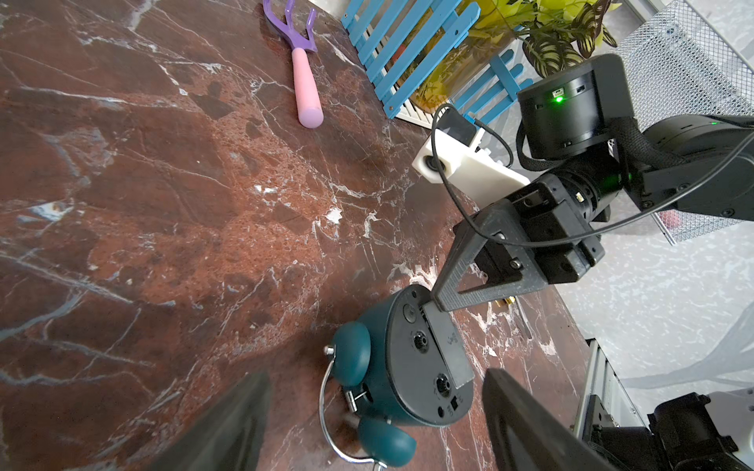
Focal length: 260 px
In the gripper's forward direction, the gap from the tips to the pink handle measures 24.0 centimeters.
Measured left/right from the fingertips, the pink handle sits 7.0 centimeters left.
